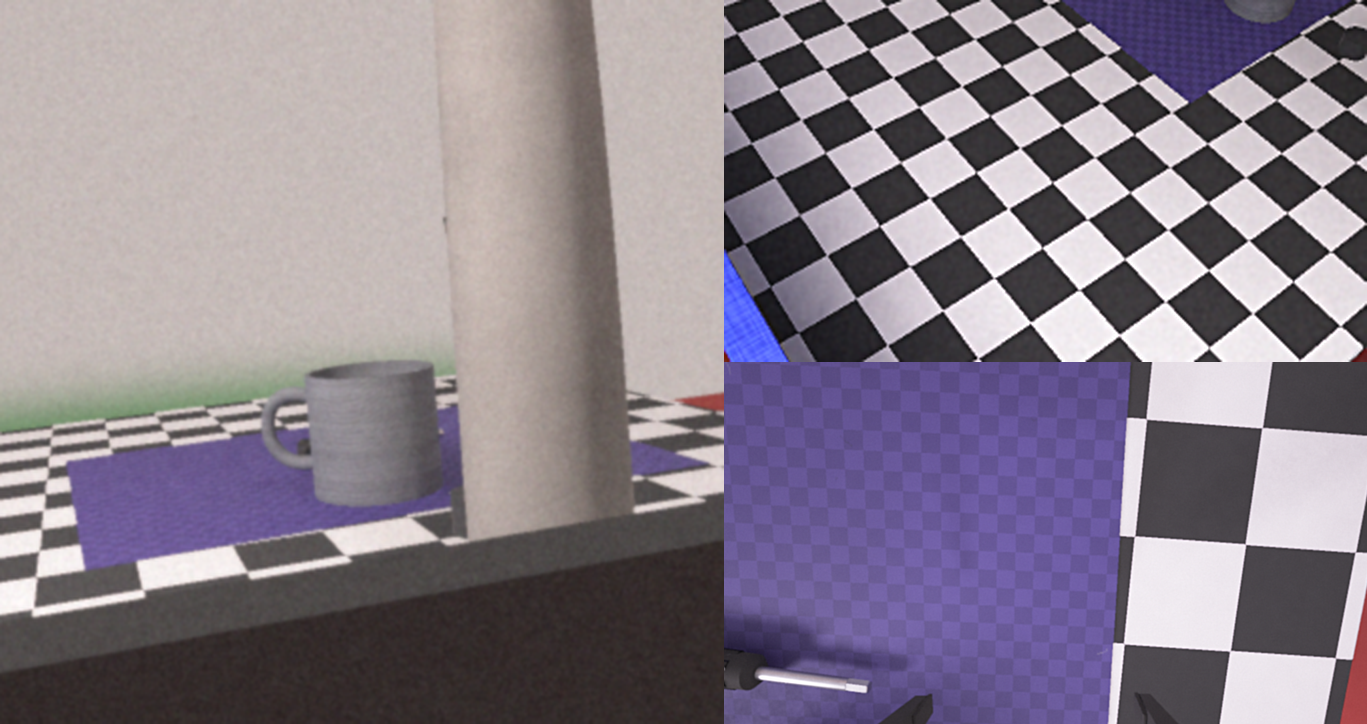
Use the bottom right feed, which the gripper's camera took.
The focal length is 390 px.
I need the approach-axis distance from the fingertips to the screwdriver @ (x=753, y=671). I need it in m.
Around 0.047 m
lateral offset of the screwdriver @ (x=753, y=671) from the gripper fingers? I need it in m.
0.135 m left
